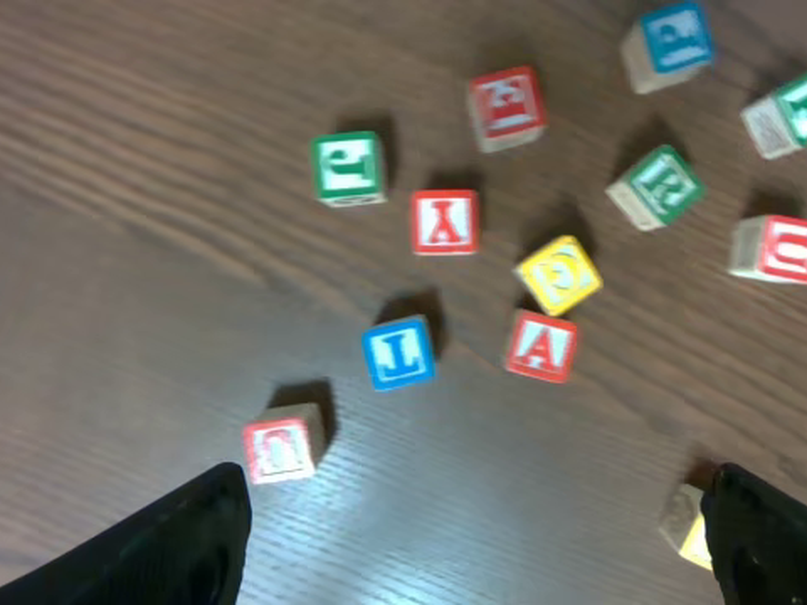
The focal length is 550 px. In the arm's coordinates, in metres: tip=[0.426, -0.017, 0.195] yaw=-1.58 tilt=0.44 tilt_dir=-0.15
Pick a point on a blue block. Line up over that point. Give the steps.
Blue block: pixel (399, 358)
Going straight down, the gripper lands at: (446, 355)
Error right in the image ≈ -0.023 m
Error up in the image ≈ 0.002 m
Image right, in the arm's axes = (cos(yaw), sin(yaw)) = (cos(-1.58), sin(-1.58)) = (-0.009, -1.000)
Image up, in the arm's axes = (-sin(yaw), cos(yaw)) = (1.000, -0.009)
Move = error right · image right + error up · image up = -0.023 · (-0.009, -1.000) + 0.002 · (1.000, -0.009) = (0.002, 0.023) m
Target = tip + move = (0.426, -0.017) + (0.002, 0.023) = (0.428, 0.006) m
Length of the move = √(0.002² + 0.023²) = 0.023 m
Lined up before the move (within 0.02 m)? 0.023 ≥ 0.02, so no
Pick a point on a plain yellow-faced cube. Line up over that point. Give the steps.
Plain yellow-faced cube: pixel (557, 271)
Going straight down, the gripper lands at: (446, 355)
Error right in the image ≈ 0.053 m
Error up in the image ≈ 0.045 m
Image right, in the arm's axes = (cos(yaw), sin(yaw)) = (cos(-1.58), sin(-1.58)) = (-0.009, -1.000)
Image up, in the arm's axes = (-sin(yaw), cos(yaw)) = (1.000, -0.009)
Move = error right · image right + error up · image up = 0.053 · (-0.009, -1.000) + 0.045 · (1.000, -0.009) = (0.045, -0.053) m
Target = tip + move = (0.426, -0.017) + (0.045, -0.053) = (0.471, -0.070) m
Length of the move = √(0.045² + (-0.053)²) = 0.070 m
Lined up before the move (within 0.02 m)? 0.070 ≥ 0.02, so no
